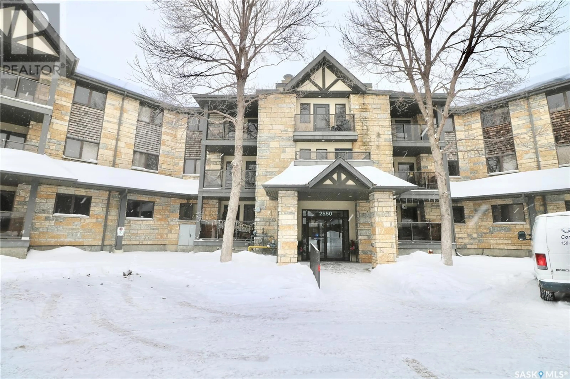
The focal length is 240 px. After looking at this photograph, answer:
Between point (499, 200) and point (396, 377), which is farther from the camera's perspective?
point (499, 200)

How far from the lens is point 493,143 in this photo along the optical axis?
54.6 feet

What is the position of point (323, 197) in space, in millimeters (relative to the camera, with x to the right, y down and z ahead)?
(2033, 438, 12609)

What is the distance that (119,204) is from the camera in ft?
50.0

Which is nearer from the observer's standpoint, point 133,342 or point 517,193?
point 133,342

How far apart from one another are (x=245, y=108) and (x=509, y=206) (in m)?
17.7

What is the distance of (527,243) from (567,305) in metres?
12.5

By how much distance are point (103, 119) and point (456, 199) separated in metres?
23.7

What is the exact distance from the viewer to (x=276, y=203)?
14.0m

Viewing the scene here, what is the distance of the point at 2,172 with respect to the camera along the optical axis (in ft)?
32.8

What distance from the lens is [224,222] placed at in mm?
15523

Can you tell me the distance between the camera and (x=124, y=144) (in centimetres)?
1633

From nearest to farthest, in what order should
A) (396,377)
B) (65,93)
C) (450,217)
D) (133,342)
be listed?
1. (396,377)
2. (133,342)
3. (450,217)
4. (65,93)

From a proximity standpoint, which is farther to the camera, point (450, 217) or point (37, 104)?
point (37, 104)

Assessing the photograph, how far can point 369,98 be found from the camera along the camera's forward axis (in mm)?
15312

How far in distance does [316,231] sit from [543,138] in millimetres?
15359

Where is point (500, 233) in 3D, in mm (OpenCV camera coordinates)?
(13763, 2789, 15414)

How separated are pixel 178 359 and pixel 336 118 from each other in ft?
49.0

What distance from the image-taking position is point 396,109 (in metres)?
16.6

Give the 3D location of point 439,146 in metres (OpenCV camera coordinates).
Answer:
(7.38, -2.08, 11.53)

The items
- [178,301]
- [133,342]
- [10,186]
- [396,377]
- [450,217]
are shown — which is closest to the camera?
[396,377]

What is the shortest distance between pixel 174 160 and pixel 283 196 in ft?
38.0

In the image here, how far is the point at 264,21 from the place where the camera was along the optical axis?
448 inches
